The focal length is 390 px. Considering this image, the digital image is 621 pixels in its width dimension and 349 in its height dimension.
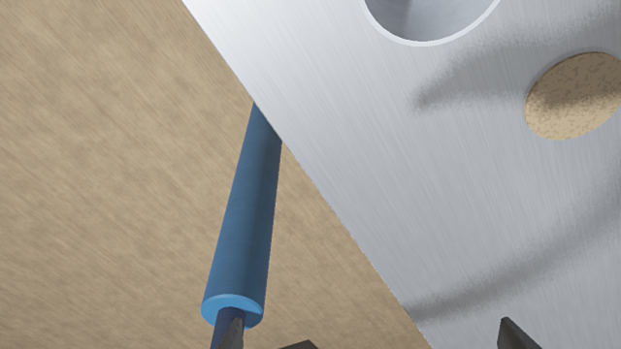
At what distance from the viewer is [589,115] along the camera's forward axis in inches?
14.95

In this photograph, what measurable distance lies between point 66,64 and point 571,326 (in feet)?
4.447

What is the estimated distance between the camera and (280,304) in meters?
1.854

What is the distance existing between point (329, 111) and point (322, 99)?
0.015 metres

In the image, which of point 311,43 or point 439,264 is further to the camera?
point 439,264

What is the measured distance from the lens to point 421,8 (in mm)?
262

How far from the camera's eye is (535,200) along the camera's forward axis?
1.480 feet

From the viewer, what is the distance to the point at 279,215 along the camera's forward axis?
1502mm

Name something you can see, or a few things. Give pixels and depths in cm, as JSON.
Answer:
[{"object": "coaster", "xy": [574, 96], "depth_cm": 36.7}]

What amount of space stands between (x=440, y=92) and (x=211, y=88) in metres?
0.935

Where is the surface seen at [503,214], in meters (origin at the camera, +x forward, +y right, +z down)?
(0.465, 0.229, 0.048)

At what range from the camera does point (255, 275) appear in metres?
0.573

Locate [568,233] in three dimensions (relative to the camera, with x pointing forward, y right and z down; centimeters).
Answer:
(48.4, 31.9, 7.3)

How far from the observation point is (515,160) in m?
0.417

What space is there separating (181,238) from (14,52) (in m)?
0.832

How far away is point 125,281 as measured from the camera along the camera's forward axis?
1.749m

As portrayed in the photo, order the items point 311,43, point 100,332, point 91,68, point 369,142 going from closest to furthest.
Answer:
point 311,43
point 369,142
point 91,68
point 100,332

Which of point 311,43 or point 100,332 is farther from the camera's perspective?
point 100,332
